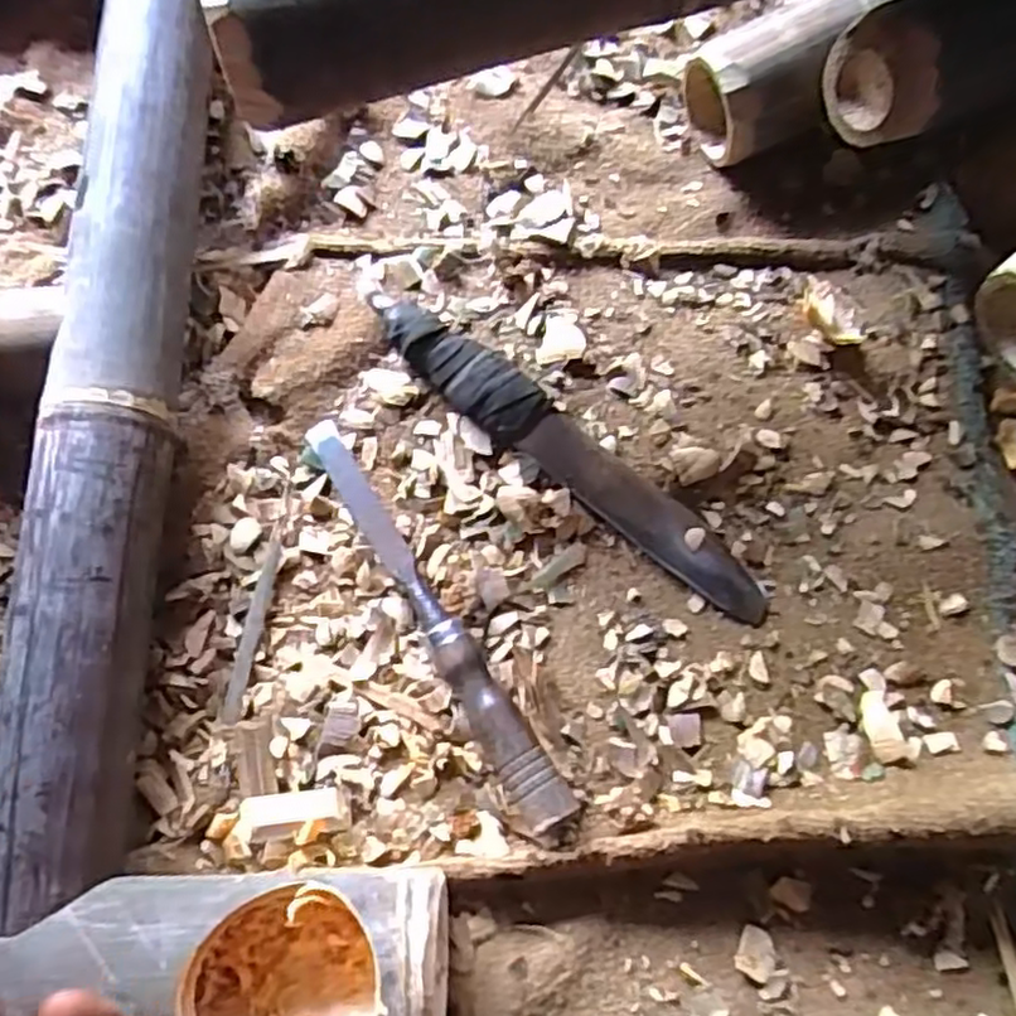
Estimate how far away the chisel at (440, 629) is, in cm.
42.6
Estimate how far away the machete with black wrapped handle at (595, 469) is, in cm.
45.1
